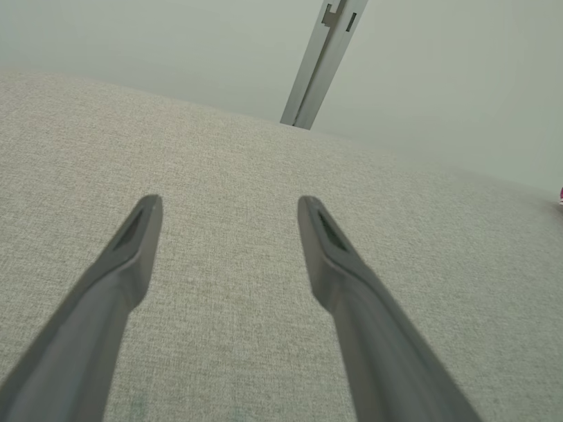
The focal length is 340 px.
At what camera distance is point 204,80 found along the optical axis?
68.1cm

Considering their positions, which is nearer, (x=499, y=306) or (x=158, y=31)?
(x=499, y=306)

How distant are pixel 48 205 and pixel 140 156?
9.3cm

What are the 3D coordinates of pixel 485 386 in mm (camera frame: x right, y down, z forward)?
(125, 108, 234)

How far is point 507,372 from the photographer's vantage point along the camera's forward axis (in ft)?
0.81

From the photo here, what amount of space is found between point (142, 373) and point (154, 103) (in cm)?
32.4

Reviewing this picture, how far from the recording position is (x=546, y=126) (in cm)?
88.6

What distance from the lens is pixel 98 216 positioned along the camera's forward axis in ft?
0.71

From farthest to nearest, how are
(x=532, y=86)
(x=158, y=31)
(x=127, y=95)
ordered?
(x=532, y=86), (x=158, y=31), (x=127, y=95)

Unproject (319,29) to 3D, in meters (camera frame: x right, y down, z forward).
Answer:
(0.077, -0.360, 0.661)

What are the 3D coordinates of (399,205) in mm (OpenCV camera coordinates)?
(118, -7, 363)

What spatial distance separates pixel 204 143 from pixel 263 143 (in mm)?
74

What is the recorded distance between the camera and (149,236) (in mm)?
85

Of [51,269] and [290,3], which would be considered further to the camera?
[290,3]

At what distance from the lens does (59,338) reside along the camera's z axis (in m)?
0.06

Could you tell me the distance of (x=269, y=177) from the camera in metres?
0.32

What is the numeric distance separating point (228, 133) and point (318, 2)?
42.2cm

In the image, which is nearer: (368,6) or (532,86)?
(368,6)

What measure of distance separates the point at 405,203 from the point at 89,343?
1.161ft

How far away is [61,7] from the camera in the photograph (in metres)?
0.54

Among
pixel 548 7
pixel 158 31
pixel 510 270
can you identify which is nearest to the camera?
pixel 510 270

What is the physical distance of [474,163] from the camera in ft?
3.02

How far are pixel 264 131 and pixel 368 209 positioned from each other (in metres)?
0.16
